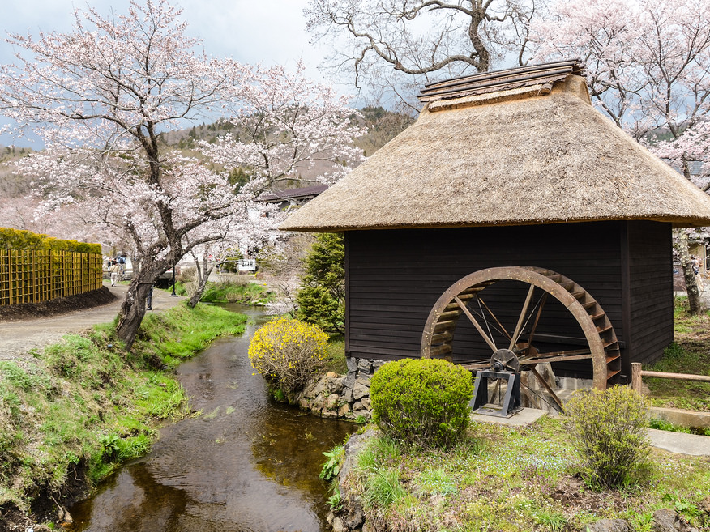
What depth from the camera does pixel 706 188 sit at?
1435 centimetres

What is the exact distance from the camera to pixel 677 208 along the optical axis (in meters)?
7.29

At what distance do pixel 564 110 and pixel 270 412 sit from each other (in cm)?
802

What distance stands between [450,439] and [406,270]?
4.41m

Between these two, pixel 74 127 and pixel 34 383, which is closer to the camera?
pixel 34 383

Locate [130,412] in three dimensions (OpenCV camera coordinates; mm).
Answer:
(-4092, 2677, 9149)

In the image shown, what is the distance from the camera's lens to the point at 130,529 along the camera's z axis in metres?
5.83

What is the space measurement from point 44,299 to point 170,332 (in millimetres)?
3753

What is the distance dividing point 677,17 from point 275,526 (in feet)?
52.7

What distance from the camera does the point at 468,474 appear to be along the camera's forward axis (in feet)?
16.5

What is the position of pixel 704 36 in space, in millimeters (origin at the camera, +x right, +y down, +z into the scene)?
(9412, -6182, 14062)

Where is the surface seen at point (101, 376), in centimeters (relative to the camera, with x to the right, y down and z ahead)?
(-487, 213, 961)

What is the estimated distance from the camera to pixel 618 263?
8.10m

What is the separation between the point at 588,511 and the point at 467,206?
4965 mm

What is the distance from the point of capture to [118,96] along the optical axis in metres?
11.7

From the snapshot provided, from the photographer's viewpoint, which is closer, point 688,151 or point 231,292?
point 688,151

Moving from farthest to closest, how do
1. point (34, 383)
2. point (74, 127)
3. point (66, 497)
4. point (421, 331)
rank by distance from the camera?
point (74, 127), point (421, 331), point (34, 383), point (66, 497)

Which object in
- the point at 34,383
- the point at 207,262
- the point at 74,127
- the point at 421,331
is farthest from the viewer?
the point at 207,262

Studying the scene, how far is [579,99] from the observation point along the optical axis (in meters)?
9.91

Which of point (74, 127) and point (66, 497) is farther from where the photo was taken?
point (74, 127)

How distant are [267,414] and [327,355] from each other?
5.95ft

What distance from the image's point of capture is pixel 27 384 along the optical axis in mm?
7184

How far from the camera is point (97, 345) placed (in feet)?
34.7
